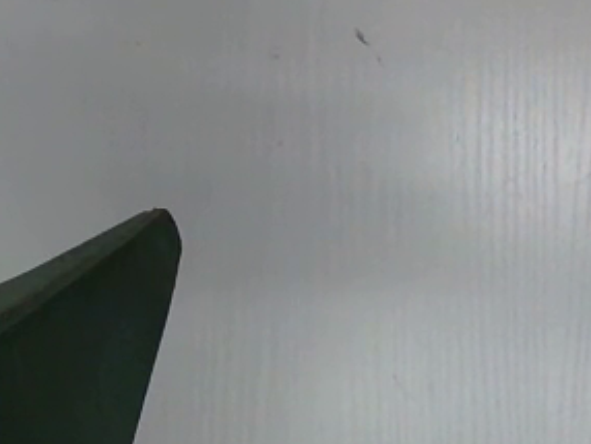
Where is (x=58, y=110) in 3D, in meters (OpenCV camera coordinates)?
(-0.090, -0.043, 0.319)

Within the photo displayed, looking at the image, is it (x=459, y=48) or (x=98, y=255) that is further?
(x=459, y=48)

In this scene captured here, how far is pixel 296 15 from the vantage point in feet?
1.012

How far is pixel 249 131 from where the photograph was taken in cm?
31.6

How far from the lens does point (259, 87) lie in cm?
31.3

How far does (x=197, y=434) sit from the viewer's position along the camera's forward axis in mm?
338

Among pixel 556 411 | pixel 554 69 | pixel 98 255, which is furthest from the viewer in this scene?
pixel 556 411

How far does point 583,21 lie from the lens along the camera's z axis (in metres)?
0.303

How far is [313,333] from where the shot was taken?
328mm

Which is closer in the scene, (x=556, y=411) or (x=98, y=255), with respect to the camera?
(x=98, y=255)

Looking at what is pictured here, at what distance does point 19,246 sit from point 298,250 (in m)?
0.105

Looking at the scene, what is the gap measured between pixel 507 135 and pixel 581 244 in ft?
0.176

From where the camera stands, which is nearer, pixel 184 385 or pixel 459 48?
pixel 459 48

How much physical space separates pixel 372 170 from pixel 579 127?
8.4 centimetres

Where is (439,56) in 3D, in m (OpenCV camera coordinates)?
(0.053, -0.063, 0.308)

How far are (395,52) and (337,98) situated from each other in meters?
0.028

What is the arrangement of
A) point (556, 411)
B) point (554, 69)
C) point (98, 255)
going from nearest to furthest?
point (98, 255) < point (554, 69) < point (556, 411)

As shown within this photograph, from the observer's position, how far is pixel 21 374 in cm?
10.1

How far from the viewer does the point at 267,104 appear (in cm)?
31.4

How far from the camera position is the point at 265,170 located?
0.319 meters

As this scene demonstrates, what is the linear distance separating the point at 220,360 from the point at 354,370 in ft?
0.172

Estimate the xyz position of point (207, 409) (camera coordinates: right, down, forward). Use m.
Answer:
(-0.035, 0.073, 0.336)

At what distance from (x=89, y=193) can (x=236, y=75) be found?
71 millimetres
